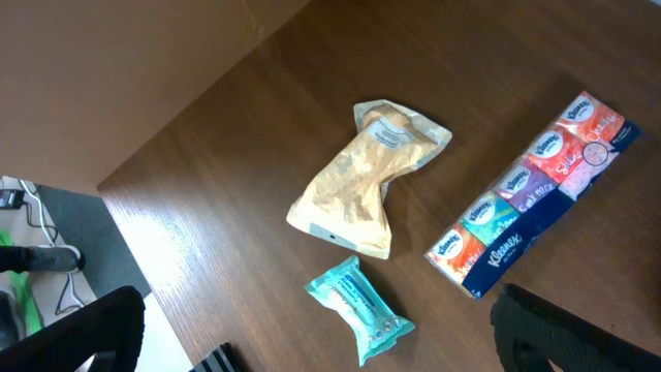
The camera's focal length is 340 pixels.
How much more must the gripper move forward for its fingers to be level with the tan pouch @ x=336, y=212?
=> 31.2 cm.
Identify whether the teal packet @ x=341, y=288 is left or right of the gripper in the image.
=> Right.
What lateral offset do the fingertips have to make up to be aligned with the tan pouch @ x=336, y=212?
=> Right by 0.7 cm.
